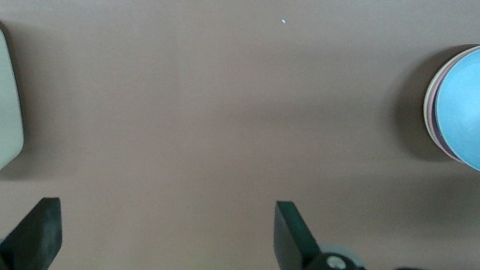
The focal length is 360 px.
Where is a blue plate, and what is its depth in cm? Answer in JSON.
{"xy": [461, 97], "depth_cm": 58.0}
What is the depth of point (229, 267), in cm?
68.2
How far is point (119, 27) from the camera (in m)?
0.595
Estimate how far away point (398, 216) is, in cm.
65.7
